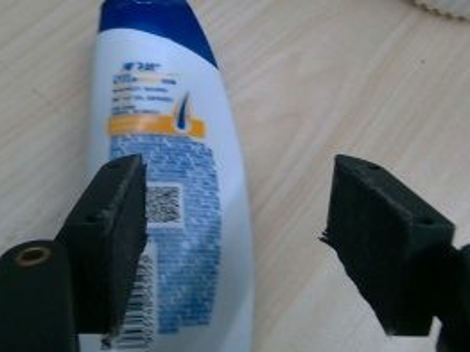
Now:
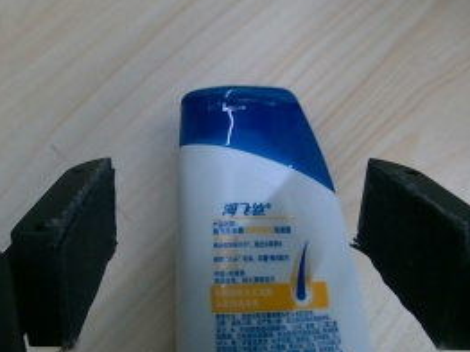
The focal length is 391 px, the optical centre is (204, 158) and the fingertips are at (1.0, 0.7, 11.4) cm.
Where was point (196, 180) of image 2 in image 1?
[104, 52]
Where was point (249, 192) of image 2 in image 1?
[143, 56]
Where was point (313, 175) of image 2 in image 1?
[197, 51]
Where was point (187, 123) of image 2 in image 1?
[102, 18]
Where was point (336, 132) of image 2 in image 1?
[234, 50]
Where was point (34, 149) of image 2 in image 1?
out of view
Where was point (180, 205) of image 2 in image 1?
[91, 73]
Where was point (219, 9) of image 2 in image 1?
out of view
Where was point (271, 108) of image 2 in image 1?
[166, 7]
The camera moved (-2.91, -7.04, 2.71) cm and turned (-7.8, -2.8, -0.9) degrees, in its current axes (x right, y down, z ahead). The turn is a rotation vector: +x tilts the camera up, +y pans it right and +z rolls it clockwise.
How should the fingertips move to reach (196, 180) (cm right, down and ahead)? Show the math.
Match in image 1: (104, 52)
Lens distortion: small
Corrected for the turn = (104, 52) rotated by (7.8, 2.8, 0.9) degrees = (122, -8)
Parallax in y = -8 − 180 = -188 px
Pixels from centre = -8 − 158 = -166 px
Depth = (focal length × move down − pixels from centre × move ahead) ÷ parallax = (391 × (-7.04) − (-166) × 2.71) ÷ (-188) = (-2752.64 − (-449.86)) ÷ (-188) = -2302.78 ÷ (-188) = 12.2 cm
Right of the camera = (x − centre x) × depth ÷ focal length = (196 − 204) × 12.2 ÷ 391 = -0.2 cm
Down from the camera = (y − centre y) × depth ÷ focal length = (180 − 158) × 12.2 ÷ 391 = 0.7 cm
Offset = (right, down, depth) − fingertips = (-0.2, 0.7, 12.2) − (1.0, 0.7, 11.4) = (-1.2, 0.0, 0.8) cm
Between the fingers? maybe
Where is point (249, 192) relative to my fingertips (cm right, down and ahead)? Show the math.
Match in image 1: (143, 56)
Lens distortion: small
Corrected for the turn = (143, 56) rotated by (7.8, 2.8, 0.9) degrees = (162, -3)
Parallax in y = -3 − 192 = -195 px
Pixels from centre = -3 − 158 = -161 px
Depth = (focal length × move down − pixels from centre × move ahead) ÷ parallax = (391 × (-7.04) − (-161) × 2.71) ÷ (-195) = (-2752.64 − (-436.31)) ÷ (-195) = -2316.33 ÷ (-195) = 11.9 cm
Right of the camera = (x − centre x) × depth ÷ focal length = (249 − 204) × 11.9 ÷ 391 = 1.4 cm
Down from the camera = (y − centre y) × depth ÷ focal length = (192 − 158) × 11.9 ÷ 391 = 1.0 cm
Offset = (right, down, depth) − fingertips = (1.4, 1.0, 11.9) − (1.0, 0.7, 11.4) = (0.4, 0.3, 0.5) cm
Between the fingers? yes
